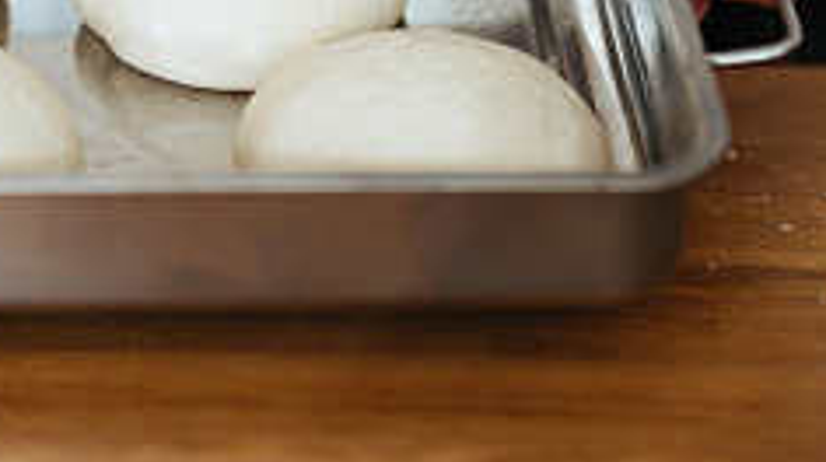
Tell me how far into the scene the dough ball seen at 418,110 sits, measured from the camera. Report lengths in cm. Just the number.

71

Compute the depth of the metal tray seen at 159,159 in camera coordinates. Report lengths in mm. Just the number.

757

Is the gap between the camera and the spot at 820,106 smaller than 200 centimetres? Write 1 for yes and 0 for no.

1

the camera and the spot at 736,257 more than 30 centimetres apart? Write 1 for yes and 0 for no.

1

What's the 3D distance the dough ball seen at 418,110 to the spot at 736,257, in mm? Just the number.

96

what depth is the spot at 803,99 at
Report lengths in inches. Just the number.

31

